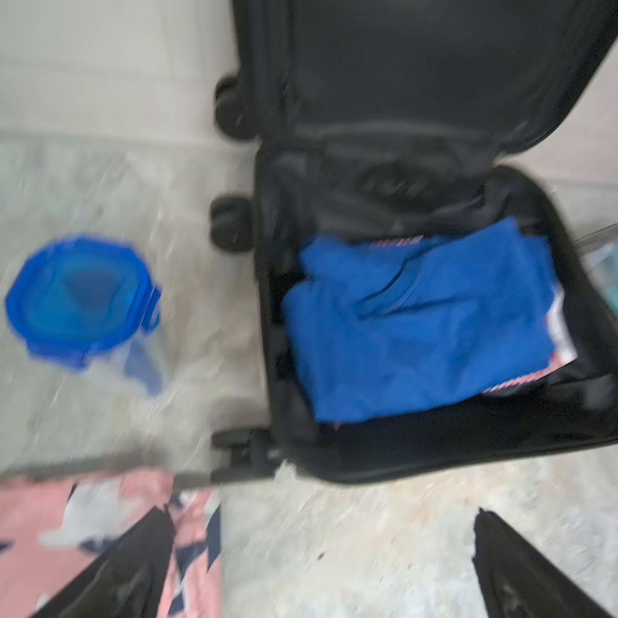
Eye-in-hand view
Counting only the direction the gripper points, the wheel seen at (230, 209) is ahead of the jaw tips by 34.9 cm.
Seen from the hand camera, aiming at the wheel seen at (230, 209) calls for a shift up.
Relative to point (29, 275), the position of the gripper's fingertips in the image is lower.
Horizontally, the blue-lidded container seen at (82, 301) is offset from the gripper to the left.
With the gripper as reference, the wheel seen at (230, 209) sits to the left.
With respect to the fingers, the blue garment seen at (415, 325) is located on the right.
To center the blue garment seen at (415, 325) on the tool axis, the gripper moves 9.7 cm to the right and 6.7 cm down.
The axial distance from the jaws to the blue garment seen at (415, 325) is 24.9 cm.
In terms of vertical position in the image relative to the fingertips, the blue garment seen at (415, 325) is further up.
